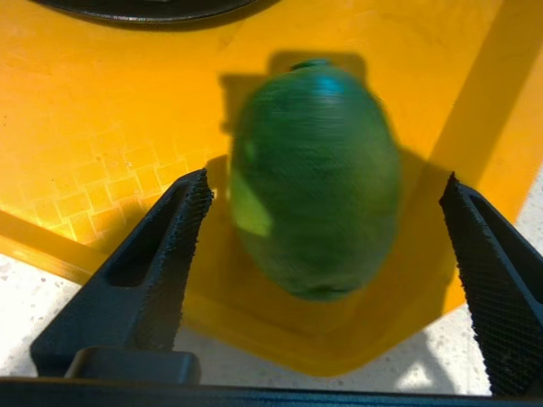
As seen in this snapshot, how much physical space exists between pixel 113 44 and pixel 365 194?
124 millimetres

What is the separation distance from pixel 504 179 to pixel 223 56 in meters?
0.131

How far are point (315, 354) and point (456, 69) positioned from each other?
14.9 cm

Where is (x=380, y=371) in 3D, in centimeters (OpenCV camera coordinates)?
(5.3, 8.1, 17.2)

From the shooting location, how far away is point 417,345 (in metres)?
0.173

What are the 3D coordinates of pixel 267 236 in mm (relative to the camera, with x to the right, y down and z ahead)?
(-1, 10, 112)

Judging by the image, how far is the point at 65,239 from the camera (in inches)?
6.07

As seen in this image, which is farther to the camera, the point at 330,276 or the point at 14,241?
the point at 14,241

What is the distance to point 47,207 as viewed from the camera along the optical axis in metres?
0.155

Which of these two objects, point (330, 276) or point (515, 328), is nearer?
point (515, 328)

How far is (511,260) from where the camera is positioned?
0.088 meters

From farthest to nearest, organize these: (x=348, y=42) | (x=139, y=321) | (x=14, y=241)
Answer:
(x=348, y=42)
(x=14, y=241)
(x=139, y=321)

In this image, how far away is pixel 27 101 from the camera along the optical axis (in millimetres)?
154

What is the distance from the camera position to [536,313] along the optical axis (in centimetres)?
7.1

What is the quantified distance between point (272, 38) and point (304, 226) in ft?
0.324

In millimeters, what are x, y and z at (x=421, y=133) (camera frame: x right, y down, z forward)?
(72, -34, 172)

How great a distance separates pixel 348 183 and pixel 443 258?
0.080m

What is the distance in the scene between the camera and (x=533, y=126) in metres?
0.145

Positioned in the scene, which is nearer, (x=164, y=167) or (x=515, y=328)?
(x=515, y=328)

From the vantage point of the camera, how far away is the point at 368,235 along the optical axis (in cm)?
11.0

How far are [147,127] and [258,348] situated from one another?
0.104 meters

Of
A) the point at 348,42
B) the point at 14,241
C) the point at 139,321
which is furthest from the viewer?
the point at 348,42

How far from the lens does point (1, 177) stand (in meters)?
0.153
